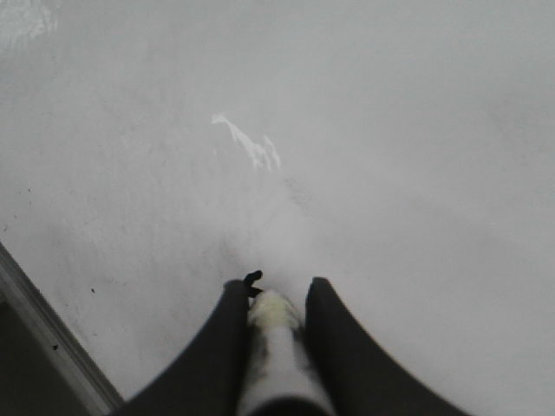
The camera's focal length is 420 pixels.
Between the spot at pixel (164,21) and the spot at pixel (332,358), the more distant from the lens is the spot at pixel (164,21).
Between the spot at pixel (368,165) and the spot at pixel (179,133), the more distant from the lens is the spot at pixel (179,133).
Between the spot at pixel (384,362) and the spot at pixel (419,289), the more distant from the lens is the spot at pixel (419,289).
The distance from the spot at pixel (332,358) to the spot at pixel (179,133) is 15.8 centimetres.
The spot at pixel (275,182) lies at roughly 18.5 centimetres from the camera.
